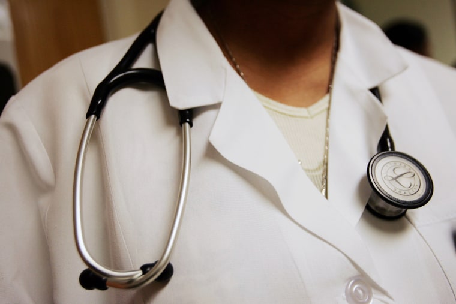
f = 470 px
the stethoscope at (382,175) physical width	227 millimeters.
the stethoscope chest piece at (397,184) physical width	43 millimeters.
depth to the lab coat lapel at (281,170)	302 millimeters.
